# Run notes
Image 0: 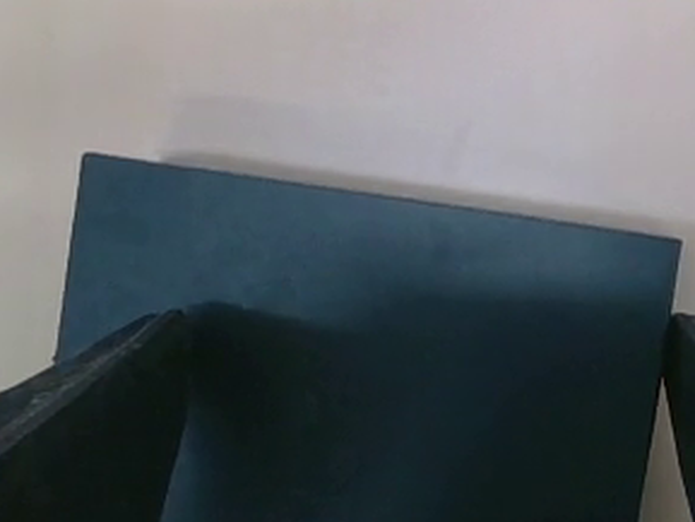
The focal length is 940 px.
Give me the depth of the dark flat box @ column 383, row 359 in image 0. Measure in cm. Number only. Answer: 14.8
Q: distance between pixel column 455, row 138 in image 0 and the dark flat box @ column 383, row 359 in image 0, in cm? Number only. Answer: 4.1
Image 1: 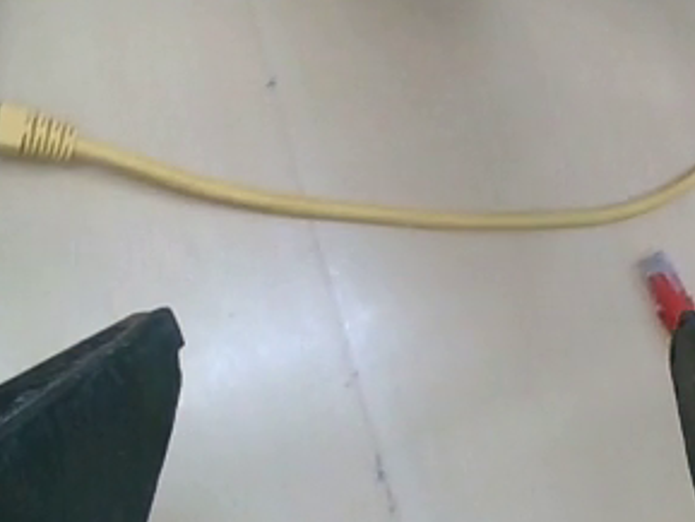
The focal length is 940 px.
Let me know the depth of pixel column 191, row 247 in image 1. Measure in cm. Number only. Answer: 31.2
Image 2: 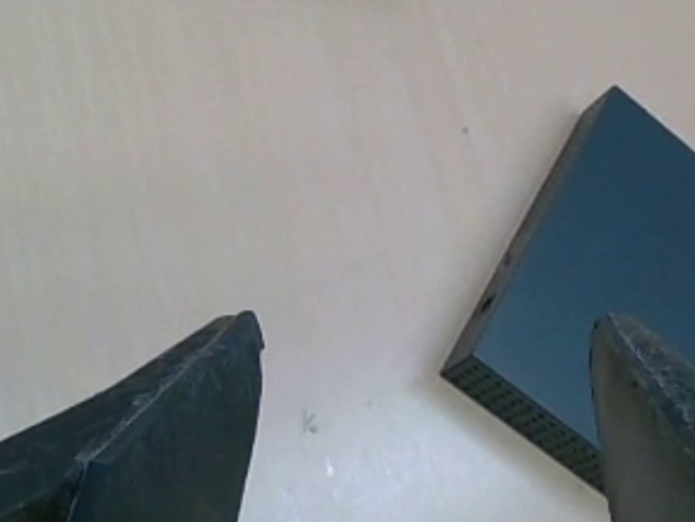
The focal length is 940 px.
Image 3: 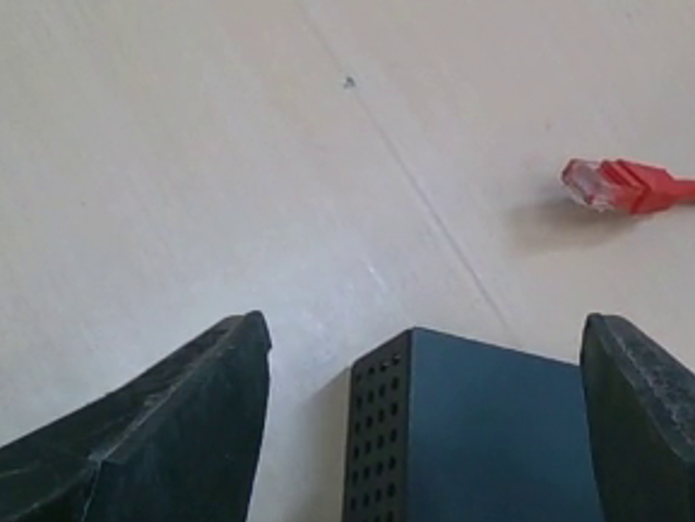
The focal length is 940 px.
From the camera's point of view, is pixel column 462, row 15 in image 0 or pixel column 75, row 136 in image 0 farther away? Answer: pixel column 75, row 136 in image 0
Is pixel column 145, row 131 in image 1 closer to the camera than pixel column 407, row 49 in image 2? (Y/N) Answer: Y
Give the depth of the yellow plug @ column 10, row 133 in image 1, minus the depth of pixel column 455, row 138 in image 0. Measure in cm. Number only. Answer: 13.2
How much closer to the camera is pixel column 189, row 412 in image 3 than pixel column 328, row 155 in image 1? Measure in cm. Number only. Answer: 22.5
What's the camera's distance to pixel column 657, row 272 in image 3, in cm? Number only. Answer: 25.1
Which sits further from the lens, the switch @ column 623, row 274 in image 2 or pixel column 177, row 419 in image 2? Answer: switch @ column 623, row 274 in image 2
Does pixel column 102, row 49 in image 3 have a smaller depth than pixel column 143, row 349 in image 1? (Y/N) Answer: N
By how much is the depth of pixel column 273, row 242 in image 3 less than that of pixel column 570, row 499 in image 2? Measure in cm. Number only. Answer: 14.4
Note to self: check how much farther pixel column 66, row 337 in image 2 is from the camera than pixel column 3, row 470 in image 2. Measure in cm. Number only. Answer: 20.9
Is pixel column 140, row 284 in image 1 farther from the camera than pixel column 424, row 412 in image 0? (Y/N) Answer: Y
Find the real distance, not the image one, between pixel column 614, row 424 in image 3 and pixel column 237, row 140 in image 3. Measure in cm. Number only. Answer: 11.3
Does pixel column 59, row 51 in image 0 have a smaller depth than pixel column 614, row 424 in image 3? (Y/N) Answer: N
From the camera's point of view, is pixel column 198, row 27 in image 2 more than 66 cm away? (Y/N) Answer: N
